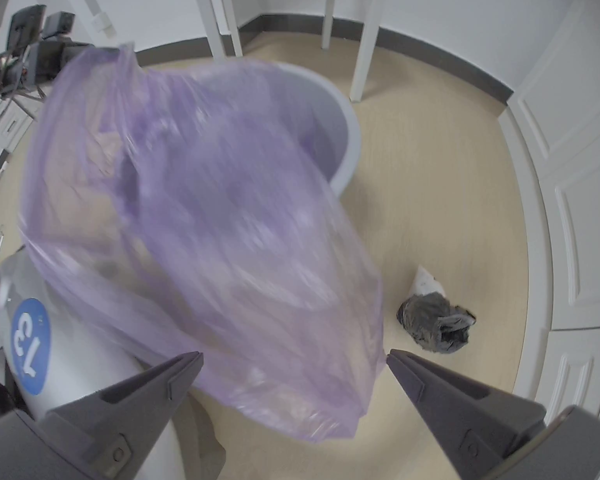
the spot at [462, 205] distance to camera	16.1 inches
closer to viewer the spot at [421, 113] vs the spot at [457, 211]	the spot at [457, 211]
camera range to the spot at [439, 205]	16.0 inches
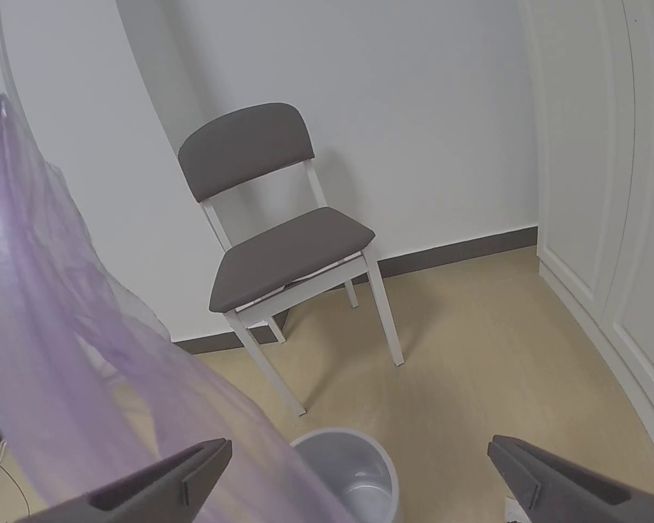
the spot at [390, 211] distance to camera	42.8 inches
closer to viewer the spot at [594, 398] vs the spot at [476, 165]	the spot at [594, 398]
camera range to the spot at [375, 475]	18.5 inches
